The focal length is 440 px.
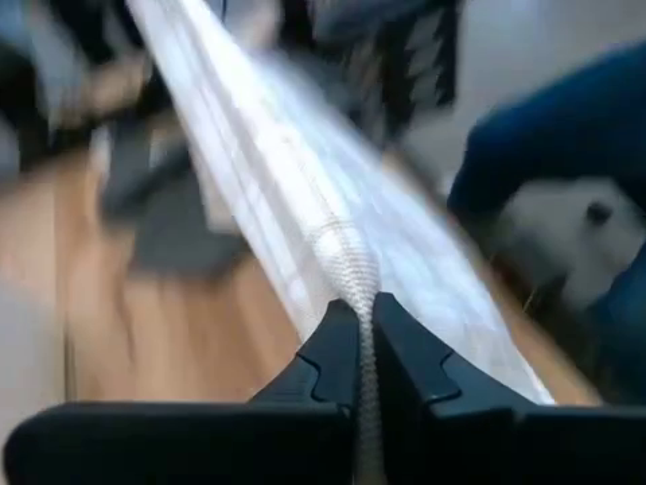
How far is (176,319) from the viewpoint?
1.213ft

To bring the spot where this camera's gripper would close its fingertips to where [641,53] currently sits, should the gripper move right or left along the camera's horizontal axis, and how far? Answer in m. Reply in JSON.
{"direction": "right", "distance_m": 0.503}

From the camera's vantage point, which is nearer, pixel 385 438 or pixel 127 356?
pixel 385 438

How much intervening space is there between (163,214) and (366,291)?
0.384m

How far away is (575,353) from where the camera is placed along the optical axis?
0.299 metres

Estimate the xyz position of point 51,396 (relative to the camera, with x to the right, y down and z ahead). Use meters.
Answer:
(-0.204, 0.116, 0.323)

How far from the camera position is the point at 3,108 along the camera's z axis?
494 millimetres

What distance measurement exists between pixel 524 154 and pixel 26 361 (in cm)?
80.8

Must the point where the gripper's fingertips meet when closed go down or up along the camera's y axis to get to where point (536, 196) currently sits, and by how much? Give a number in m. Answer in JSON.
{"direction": "up", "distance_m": 0.160}

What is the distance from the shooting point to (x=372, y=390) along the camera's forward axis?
9.2cm

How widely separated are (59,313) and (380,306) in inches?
15.50

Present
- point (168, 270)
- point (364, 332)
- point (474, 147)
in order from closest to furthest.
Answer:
point (364, 332) → point (168, 270) → point (474, 147)

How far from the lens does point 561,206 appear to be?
1.275 meters

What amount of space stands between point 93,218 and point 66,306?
0.107 meters

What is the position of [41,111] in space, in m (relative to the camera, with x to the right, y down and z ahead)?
(-0.335, -0.156, 0.513)

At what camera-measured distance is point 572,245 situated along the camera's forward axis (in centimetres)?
119.6

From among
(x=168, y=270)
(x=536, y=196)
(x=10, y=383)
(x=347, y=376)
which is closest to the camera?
(x=347, y=376)

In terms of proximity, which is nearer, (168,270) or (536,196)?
(168,270)

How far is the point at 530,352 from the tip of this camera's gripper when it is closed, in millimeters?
247

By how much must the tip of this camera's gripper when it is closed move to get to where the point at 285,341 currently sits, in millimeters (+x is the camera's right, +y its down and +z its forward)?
(-38, 57, 230)

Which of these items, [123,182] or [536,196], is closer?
[123,182]

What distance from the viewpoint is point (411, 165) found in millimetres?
432

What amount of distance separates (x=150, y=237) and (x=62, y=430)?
423 mm

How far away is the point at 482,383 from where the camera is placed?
0.065 metres

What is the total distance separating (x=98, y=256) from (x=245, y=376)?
0.214 meters

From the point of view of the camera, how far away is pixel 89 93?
60.0 centimetres

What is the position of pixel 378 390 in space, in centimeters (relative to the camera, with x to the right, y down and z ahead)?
(1.1, 3.0, 8.8)
